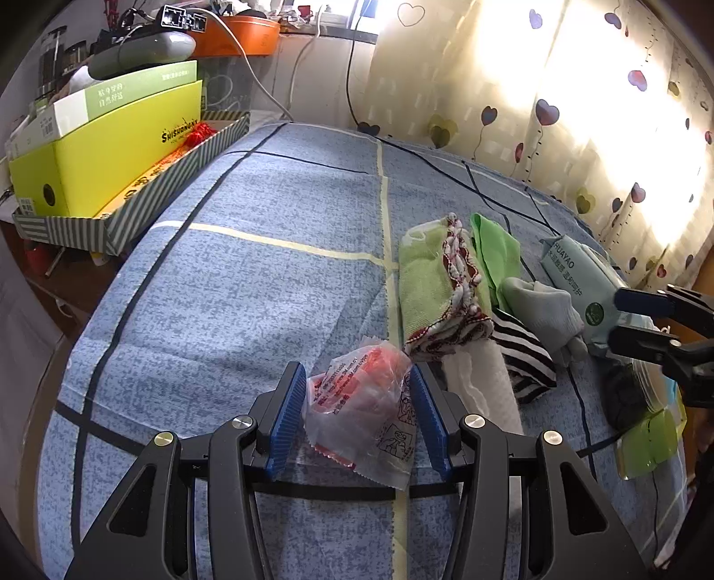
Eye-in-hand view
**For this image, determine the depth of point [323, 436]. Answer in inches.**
Around 3.9 in

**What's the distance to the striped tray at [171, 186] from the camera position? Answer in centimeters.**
Around 20.3 cm

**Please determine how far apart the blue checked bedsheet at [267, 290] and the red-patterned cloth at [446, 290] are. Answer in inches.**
Around 4.1 in

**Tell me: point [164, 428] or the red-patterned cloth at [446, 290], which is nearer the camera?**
Point [164, 428]

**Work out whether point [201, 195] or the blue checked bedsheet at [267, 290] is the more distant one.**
Point [201, 195]

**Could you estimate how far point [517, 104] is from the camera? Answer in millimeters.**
Around 388 mm

